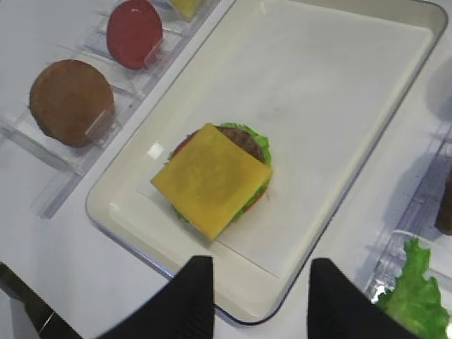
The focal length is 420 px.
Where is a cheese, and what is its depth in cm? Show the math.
Position in the image: (211, 177)
Edge pixels: (180, 213), (239, 148)
Size in the image = √((239 - 180)² + (213 - 148)²) = 88 px
Actual size ≈ 8.1 cm
Depth = focal length · actual size / size in the image = 420 · 8.1 / 88 = 38.7 cm
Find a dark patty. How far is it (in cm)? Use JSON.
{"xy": [239, 136], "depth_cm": 40.3}
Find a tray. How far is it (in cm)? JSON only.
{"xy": [284, 80], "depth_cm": 47.2}
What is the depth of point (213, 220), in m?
0.36
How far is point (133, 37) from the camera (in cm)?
51.1
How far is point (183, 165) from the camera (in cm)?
39.7
